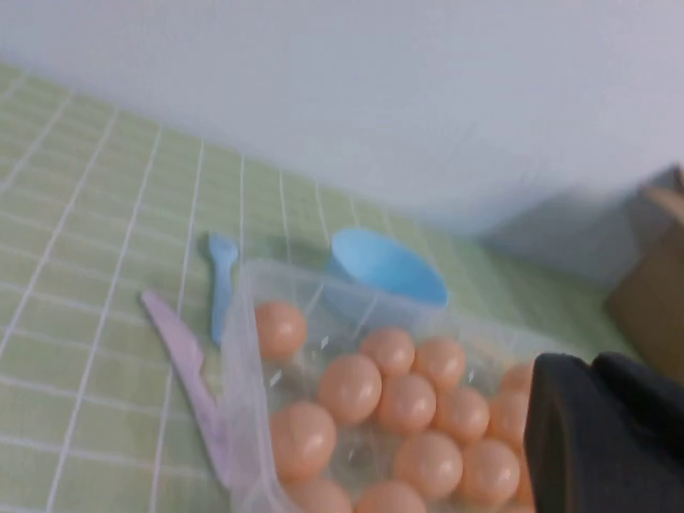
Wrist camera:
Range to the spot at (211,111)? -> About 739 mm.
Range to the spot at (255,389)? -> About 335 mm.
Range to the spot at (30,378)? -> About 363 mm.
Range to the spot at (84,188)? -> About 551 mm.
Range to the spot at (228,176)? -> About 697 mm.
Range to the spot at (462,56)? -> About 734 mm.
